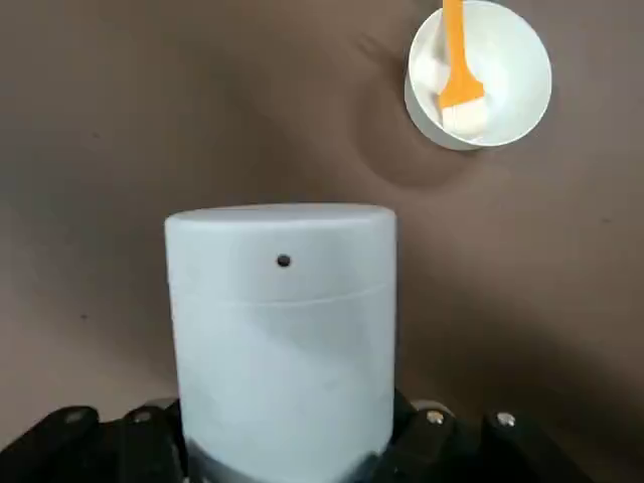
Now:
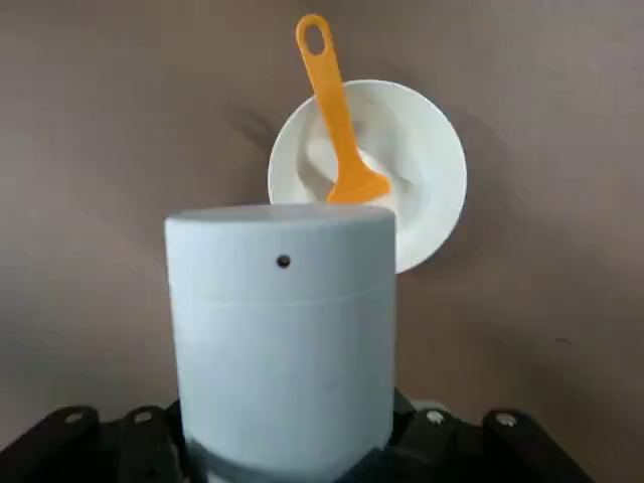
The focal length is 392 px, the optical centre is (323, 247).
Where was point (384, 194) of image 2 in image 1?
[478, 98]
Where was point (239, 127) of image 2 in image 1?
[354, 45]
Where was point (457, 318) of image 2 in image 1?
[529, 205]
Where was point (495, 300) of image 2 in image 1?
[556, 191]
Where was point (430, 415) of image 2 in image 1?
on the gripper
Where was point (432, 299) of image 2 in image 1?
[510, 189]
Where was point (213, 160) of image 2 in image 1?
[332, 69]
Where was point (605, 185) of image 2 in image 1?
[624, 108]
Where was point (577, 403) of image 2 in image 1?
[620, 273]
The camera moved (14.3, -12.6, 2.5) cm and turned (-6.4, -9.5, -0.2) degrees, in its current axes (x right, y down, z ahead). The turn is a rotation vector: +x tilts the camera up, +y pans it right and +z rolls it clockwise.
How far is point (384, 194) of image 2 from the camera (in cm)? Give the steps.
Match in image 1: (478, 98)
Lens distortion: small
Without the rotation = (478, 98) rotated by (6.4, 9.5, 0.2) degrees = (571, 30)
Parallax in x = 571 − 384 = 187 px
Pixels from centre = 571 − 323 = 248 px
Depth = (focal length × move right − pixels from centre × move ahead) ÷ parallax = (392 × 14.3 − 248 × 2.5) ÷ 187 = (5605.6 − 620) ÷ 187 = 4985.6 ÷ 187 = 26.7 cm
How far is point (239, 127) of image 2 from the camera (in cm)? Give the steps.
Match in image 1: (354, 45)
Lens distortion: small
Without the rotation = (354, 45) rotated by (6.4, 9.5, 0.2) degrees = (426, -21)
Parallax in x = 426 − 239 = 187 px
Pixels from centre = 426 − 323 = 103 px
Depth = (focal length × move right − pixels from centre × move ahead) ÷ parallax = (392 × 14.3 − 103 × 2.5) ÷ 187 = (5605.6 − 257.5) ÷ 187 = 5348.1 ÷ 187 = 28.6 cm
